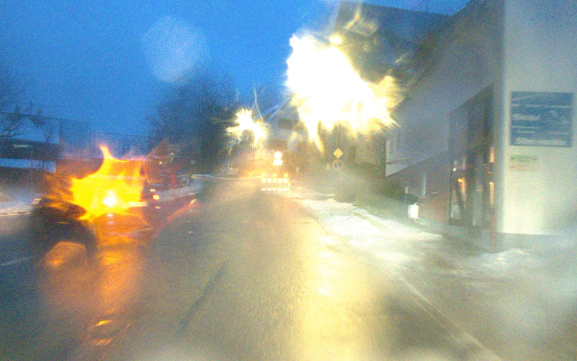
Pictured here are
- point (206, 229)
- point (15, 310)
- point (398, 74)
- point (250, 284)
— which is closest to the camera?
point (15, 310)

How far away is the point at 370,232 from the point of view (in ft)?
45.5

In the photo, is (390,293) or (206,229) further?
(206,229)

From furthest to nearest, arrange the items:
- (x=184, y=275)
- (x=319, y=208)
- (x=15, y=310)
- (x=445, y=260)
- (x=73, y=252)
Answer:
(x=319, y=208), (x=73, y=252), (x=445, y=260), (x=184, y=275), (x=15, y=310)

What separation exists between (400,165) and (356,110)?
13848 millimetres

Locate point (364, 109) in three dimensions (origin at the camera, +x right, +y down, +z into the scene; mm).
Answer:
(5023, -4502, 33786)

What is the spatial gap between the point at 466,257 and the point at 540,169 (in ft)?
7.31

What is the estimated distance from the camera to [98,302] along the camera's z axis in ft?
21.0

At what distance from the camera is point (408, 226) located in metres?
15.9

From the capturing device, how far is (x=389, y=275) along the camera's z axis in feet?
27.8

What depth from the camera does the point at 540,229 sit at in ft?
33.0

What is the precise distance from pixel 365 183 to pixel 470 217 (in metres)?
12.2

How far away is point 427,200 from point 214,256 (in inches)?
383

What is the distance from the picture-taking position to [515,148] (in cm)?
1016

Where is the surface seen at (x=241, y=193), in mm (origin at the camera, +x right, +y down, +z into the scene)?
(-3507, 922, 38095)

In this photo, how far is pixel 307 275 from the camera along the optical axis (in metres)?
8.16

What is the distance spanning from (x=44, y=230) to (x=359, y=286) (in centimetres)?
942

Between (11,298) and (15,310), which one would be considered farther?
(11,298)

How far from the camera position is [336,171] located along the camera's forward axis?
2847 centimetres

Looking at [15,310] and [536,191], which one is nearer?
[15,310]

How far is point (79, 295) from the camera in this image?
21.8 ft

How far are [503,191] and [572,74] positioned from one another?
8.47 ft

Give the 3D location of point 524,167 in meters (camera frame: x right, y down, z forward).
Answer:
(4.67, -0.24, 10.11)
